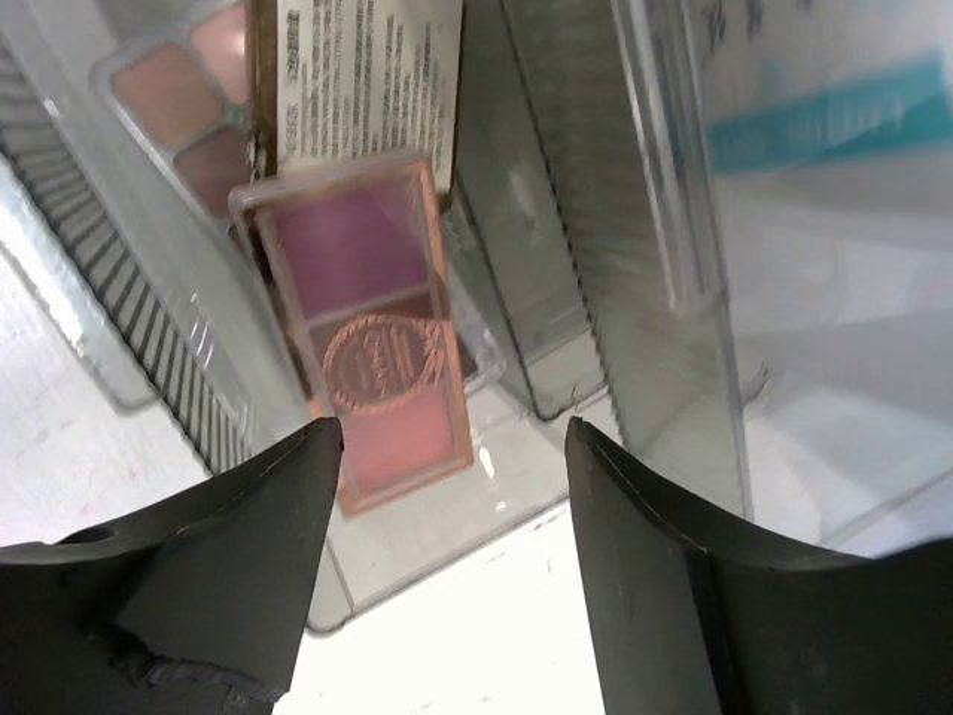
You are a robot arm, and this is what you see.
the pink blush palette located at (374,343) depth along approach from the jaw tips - 2.3cm
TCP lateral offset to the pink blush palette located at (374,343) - 2.2cm to the left
